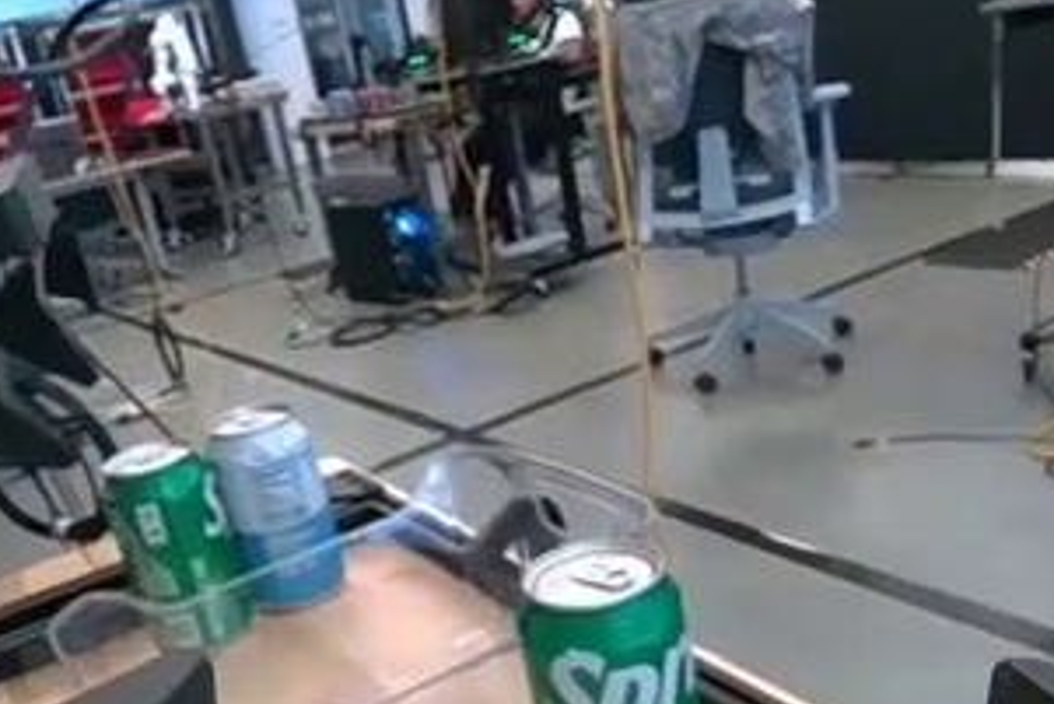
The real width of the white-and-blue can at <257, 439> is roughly 2.4 inches.
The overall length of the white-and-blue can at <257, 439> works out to 5.1 inches.
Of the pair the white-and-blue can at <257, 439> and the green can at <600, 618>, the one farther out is the white-and-blue can.
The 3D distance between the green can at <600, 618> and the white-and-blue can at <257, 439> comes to 13.4 inches.
